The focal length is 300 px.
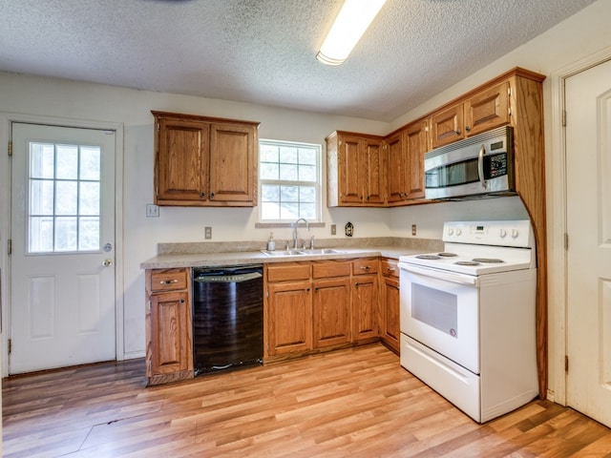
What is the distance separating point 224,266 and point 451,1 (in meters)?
2.33

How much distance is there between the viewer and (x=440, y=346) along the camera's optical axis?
6.82 feet

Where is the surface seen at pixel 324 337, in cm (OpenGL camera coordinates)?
(17, -97, -267)

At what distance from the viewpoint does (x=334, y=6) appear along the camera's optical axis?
1.82 metres

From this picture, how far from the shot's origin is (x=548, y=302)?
79.7 inches

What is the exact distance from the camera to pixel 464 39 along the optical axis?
214 cm

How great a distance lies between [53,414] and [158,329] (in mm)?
757

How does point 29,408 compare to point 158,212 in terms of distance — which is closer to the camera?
point 29,408

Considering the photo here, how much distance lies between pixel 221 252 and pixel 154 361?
109 cm

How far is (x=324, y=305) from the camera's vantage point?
2.67 meters

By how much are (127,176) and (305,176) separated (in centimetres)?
175

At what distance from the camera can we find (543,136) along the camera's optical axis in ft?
6.67

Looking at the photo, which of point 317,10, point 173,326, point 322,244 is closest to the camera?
point 317,10

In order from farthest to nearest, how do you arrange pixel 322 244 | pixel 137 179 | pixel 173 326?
pixel 322 244 > pixel 137 179 > pixel 173 326

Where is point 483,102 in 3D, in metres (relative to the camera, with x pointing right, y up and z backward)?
(1.27, 0.90, -2.13)

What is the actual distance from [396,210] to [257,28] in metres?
2.39

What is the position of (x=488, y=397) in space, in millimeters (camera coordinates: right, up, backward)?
(1120, -1032, -1833)

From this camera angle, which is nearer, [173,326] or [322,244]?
[173,326]

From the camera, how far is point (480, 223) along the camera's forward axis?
2348 mm

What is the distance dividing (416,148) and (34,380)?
376 centimetres

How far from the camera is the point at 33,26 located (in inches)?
77.3

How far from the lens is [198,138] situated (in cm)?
265

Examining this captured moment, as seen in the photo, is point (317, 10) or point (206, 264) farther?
point (206, 264)
